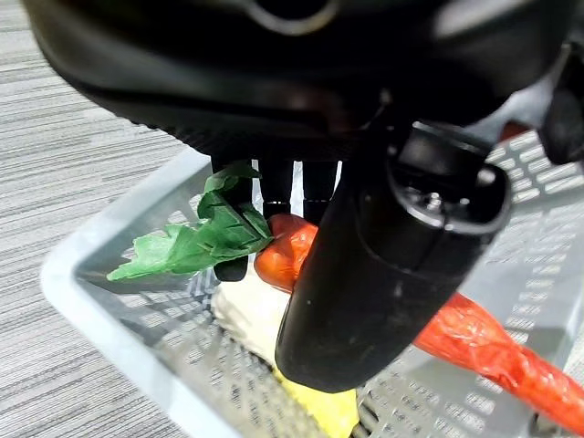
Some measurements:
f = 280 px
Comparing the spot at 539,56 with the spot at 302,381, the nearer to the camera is the spot at 539,56.
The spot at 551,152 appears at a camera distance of 0.113m.
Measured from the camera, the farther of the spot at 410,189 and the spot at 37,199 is the spot at 37,199.
